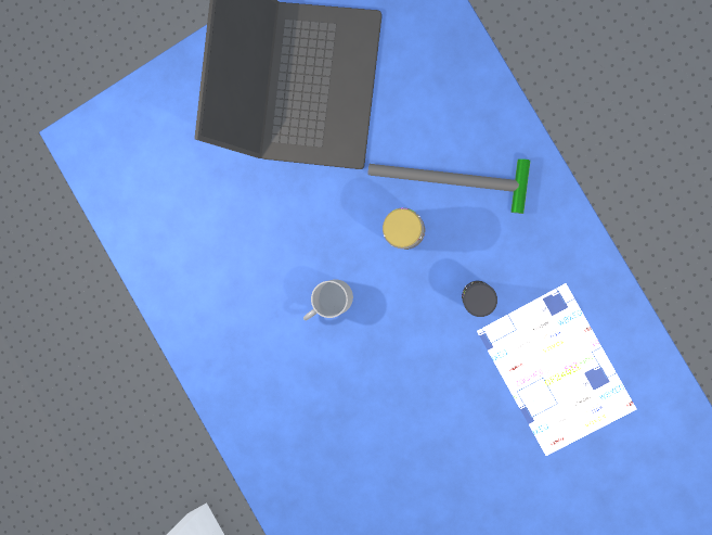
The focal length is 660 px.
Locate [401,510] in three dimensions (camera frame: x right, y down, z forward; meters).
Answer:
(0.098, 0.519, 1.404)

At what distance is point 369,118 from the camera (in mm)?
1388

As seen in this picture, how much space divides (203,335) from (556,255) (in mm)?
781

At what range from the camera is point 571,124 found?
208.6 centimetres

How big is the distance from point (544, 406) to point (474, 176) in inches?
19.76

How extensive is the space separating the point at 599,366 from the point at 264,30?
987 millimetres

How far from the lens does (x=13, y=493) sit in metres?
2.374

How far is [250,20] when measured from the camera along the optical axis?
1.331 meters

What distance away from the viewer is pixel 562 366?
1.352m

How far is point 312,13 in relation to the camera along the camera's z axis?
1399 mm

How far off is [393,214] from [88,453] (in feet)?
5.396

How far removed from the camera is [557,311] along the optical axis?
1.351 m

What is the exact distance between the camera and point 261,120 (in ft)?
4.607

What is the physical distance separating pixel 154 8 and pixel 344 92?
121.7 cm

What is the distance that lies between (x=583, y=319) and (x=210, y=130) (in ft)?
2.756

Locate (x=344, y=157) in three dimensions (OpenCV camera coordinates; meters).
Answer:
(-0.025, -0.233, 1.395)

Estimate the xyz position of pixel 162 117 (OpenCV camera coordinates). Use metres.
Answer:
(-0.427, -0.330, 1.462)

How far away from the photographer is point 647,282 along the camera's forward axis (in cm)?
206.2
